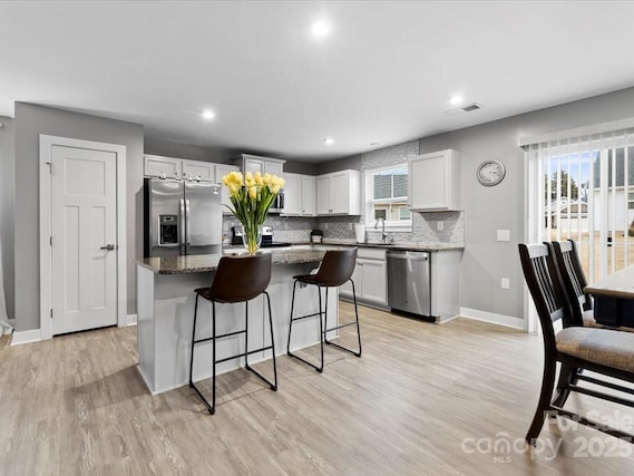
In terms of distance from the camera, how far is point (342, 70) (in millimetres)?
2732

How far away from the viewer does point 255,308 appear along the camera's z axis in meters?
2.74

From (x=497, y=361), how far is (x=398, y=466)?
5.70 feet

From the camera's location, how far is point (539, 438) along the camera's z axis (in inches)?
72.7

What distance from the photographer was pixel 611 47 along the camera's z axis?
8.11 feet

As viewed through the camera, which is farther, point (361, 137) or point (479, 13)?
point (361, 137)

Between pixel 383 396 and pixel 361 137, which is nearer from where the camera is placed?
pixel 383 396

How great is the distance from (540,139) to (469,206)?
106 centimetres

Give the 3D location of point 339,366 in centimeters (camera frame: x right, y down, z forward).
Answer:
(18, 107, 275)

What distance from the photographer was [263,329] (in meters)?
2.80

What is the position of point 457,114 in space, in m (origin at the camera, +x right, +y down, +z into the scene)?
(1.59, -1.41, 3.82)

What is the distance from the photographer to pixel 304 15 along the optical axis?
6.56 ft

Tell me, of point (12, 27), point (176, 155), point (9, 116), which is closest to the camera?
point (12, 27)

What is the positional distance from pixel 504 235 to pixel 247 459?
3.70 metres

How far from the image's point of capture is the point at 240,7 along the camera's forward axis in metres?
1.91

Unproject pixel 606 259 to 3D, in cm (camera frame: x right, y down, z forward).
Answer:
(280, 21, 333)

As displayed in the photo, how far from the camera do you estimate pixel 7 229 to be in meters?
3.66

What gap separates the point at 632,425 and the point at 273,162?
4.99 m

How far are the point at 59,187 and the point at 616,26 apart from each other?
4.95 meters

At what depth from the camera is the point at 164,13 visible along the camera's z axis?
76.6 inches

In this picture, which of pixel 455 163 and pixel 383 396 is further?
pixel 455 163

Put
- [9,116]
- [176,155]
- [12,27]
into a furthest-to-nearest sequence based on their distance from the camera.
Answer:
[176,155] → [9,116] → [12,27]

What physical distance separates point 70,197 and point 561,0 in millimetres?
4489
